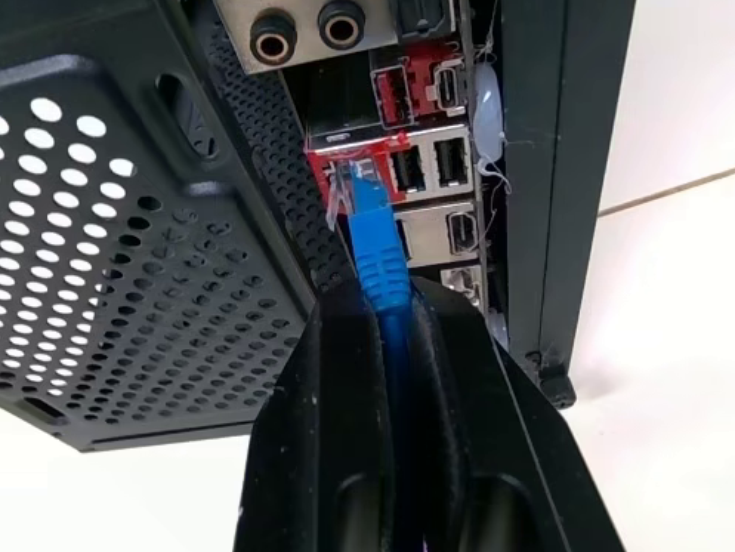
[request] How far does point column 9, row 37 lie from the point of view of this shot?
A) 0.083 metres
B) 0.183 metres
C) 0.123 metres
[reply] A)
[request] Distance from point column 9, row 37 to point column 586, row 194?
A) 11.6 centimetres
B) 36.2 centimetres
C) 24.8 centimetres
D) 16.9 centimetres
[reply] A)
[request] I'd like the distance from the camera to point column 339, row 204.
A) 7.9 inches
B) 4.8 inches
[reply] B)
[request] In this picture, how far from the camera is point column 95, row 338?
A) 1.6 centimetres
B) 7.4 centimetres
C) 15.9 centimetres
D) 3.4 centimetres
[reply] C)
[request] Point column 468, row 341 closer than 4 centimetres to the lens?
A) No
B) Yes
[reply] A)
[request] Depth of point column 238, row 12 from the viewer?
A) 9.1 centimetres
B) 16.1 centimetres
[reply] A)
